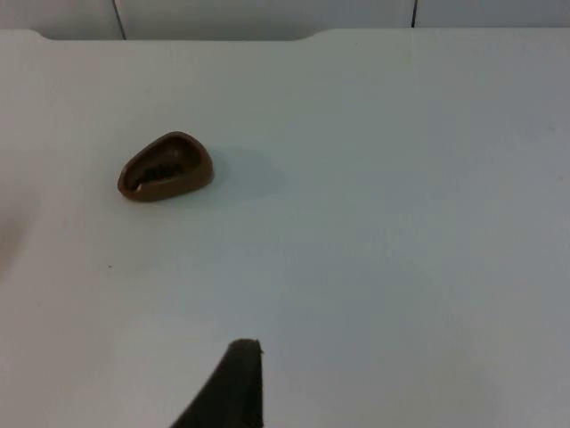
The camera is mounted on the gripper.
The depth at the spot at pixel (549,251) is four hundred seventy-five millimetres.
Ranking the spot at pixel (451,230) and the spot at pixel (329,380) by depth, the farther comes out as the spot at pixel (451,230).
Comparing how far the spot at pixel (493,51) and the spot at pixel (183,391) are from the camera, the farther is the spot at pixel (493,51).
In camera coordinates, the spot at pixel (365,326) has a depth of four hundred thirty-six millimetres.
